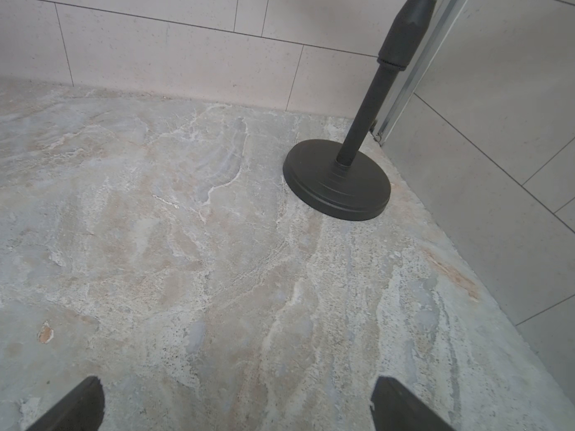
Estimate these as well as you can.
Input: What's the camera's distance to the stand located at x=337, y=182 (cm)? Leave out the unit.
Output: 29.1
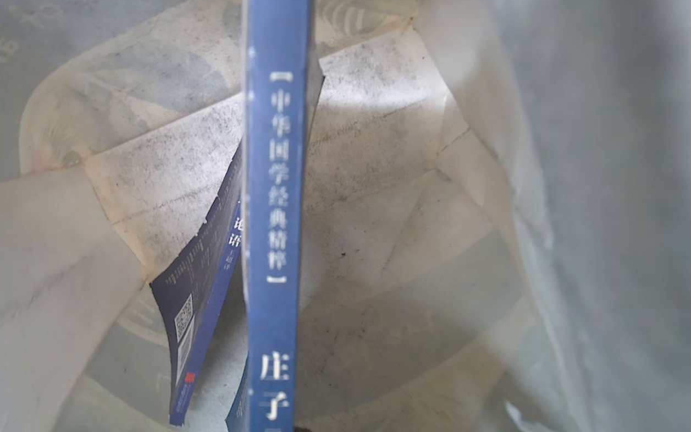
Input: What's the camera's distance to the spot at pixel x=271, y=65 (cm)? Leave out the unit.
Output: 7.2
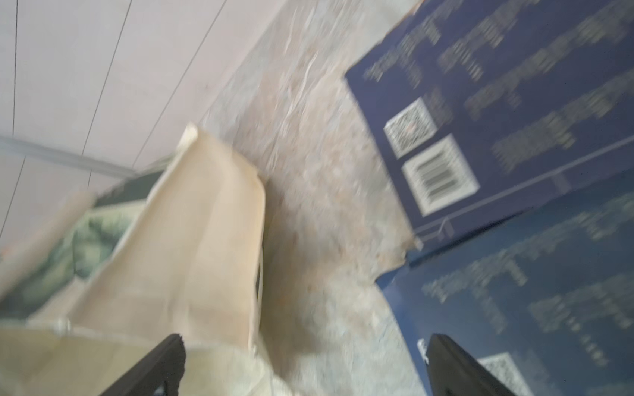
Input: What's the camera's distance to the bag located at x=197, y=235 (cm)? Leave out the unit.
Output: 22.5
